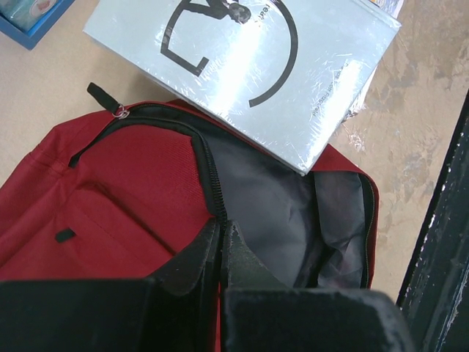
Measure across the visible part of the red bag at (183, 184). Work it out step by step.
Physical size ≈ 36.7 cm
Edges: (7, 181), (377, 189)
Apparent size = √((377 - 7)² + (189 - 181)²) = 370 px
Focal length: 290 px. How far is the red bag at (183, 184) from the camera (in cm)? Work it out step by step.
Depth = focal length · physical size / apparent size = 290 · 36.7 / 370 = 28.8 cm
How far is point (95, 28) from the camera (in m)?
0.23
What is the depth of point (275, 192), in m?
0.33
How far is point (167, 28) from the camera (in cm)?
22.7
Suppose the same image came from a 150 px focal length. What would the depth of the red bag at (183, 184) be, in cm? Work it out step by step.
Depth = focal length · physical size / apparent size = 150 · 36.7 / 370 = 14.9 cm
